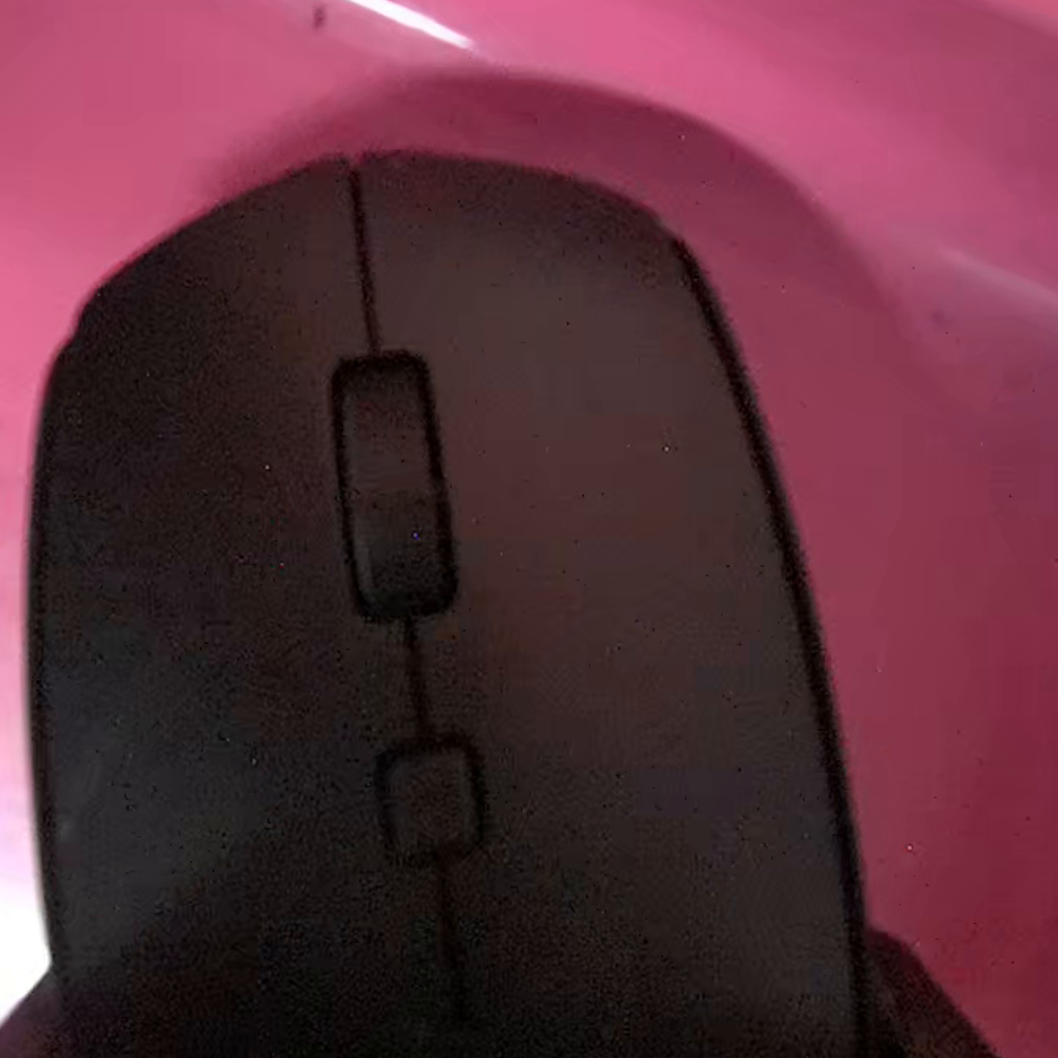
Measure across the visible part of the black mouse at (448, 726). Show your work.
Physical size ≈ 5.4 cm
Edges: (32, 732), (832, 721)
Apparent size = √((832 - 32)² + (732 - 721)²) = 800 px
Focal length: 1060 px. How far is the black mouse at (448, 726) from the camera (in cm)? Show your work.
Distance = focal length × physical size / apparent size = 1060 × 5.4 / 800 = 7.2 cm
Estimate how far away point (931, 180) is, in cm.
9.2
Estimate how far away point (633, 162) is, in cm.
9.7
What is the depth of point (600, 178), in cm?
9.7
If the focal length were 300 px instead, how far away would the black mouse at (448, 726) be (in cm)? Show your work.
Distance = focal length × physical size / apparent size = 300 × 5.4 / 800 = 2.0 cm
